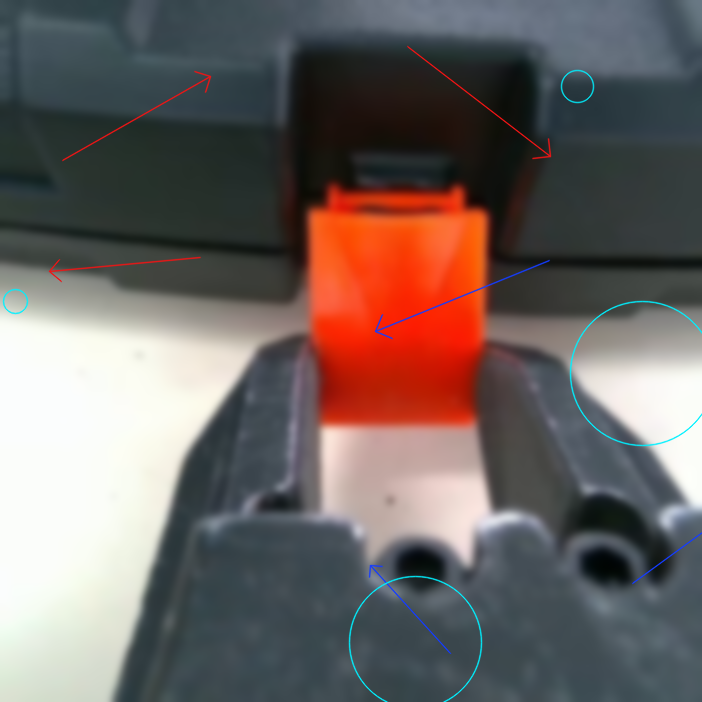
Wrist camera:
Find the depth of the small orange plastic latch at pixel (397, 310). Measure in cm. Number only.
9.6
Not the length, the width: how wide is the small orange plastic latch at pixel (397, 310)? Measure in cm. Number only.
2.8
